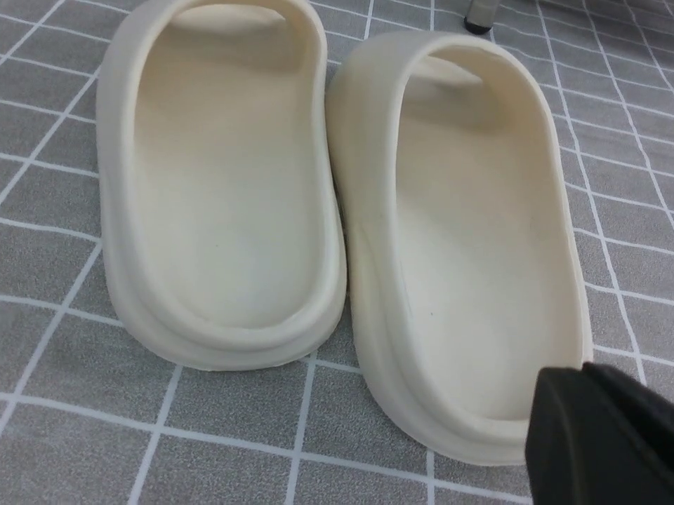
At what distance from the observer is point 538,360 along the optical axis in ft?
0.81

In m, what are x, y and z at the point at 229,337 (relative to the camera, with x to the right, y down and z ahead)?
(-0.036, 0.029, 0.215)

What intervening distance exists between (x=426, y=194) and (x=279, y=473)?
0.15m

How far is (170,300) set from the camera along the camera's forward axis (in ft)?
0.70

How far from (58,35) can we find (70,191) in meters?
0.14

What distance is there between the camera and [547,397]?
4.25 inches

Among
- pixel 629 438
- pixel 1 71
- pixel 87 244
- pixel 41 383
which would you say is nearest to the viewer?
pixel 629 438

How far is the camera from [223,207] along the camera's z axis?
0.890ft

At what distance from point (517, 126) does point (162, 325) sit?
0.626 ft

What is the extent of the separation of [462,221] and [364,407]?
107mm

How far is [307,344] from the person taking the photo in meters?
0.23

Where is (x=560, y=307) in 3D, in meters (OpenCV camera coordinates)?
(0.090, 0.022, 0.258)

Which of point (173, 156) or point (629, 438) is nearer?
point (629, 438)

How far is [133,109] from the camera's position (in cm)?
26.2

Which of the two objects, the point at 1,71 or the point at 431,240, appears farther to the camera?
the point at 1,71

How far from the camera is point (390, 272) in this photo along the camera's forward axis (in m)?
0.24

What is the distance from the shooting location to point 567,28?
0.54 m

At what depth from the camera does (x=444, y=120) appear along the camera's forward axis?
0.35 meters

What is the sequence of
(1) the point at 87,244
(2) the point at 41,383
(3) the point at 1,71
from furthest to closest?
(3) the point at 1,71 > (1) the point at 87,244 > (2) the point at 41,383

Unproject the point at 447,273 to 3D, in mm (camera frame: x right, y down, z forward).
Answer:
(48, 9, 273)

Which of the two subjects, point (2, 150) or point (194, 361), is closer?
point (194, 361)

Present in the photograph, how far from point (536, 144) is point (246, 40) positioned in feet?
0.55

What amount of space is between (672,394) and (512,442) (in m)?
0.11
